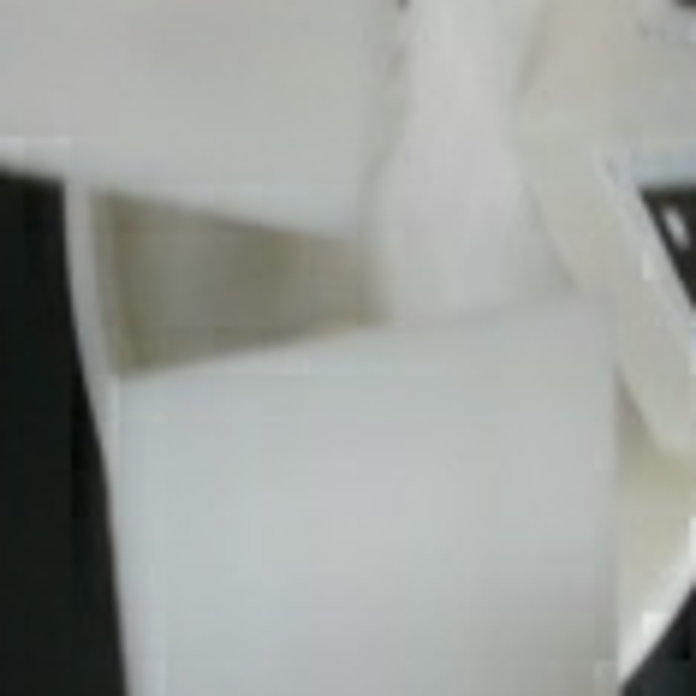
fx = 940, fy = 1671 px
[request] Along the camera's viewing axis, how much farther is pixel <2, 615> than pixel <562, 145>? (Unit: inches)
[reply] 1.0 inches.
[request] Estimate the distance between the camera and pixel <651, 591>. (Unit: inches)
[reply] 5.6 inches.
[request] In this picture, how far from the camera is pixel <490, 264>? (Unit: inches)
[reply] 5.9 inches.
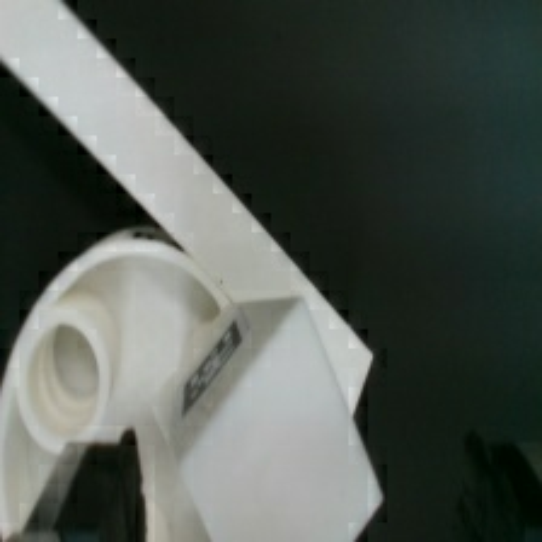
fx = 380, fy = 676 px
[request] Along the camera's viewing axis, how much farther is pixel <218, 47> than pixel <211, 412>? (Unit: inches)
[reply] 3.2 inches.
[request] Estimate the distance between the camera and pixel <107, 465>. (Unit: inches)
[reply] 2.9 inches.
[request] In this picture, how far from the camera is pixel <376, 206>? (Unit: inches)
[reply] 7.4 inches.
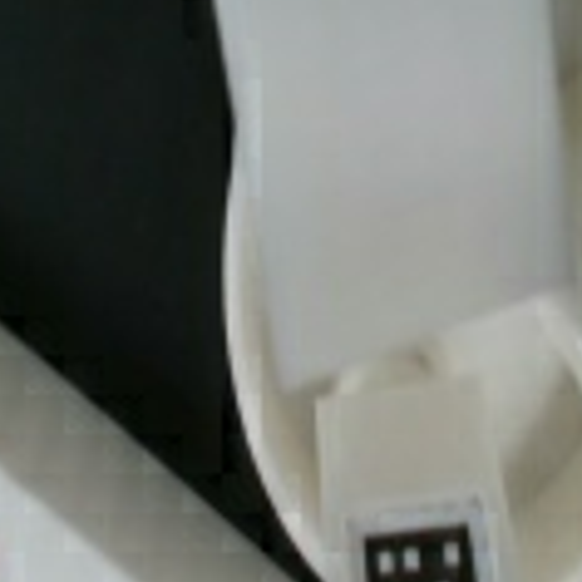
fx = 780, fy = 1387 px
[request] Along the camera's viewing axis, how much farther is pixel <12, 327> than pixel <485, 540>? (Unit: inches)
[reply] 2.0 inches.
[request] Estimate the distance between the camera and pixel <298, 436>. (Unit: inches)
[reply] 7.2 inches.
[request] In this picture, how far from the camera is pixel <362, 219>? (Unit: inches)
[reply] 3.4 inches.
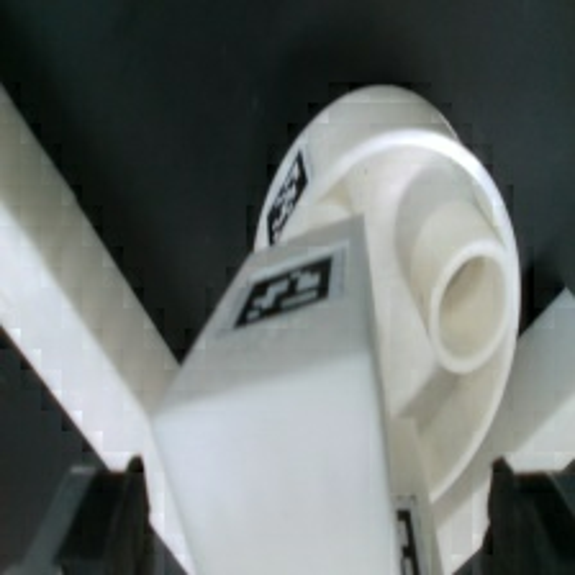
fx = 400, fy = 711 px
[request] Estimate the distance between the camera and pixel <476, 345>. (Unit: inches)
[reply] 6.3 inches.
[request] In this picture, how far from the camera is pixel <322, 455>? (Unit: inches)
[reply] 2.5 inches.
